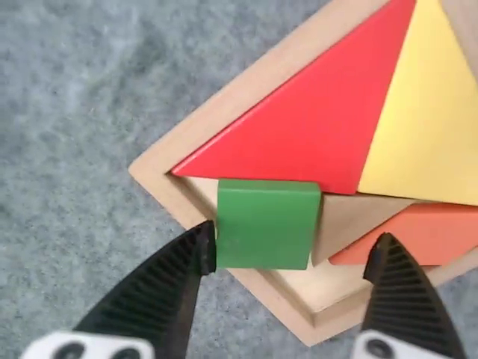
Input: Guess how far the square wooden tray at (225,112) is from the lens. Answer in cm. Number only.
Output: 11.2
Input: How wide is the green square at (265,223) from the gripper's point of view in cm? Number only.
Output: 3.7
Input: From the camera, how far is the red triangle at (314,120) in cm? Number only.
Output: 11.3
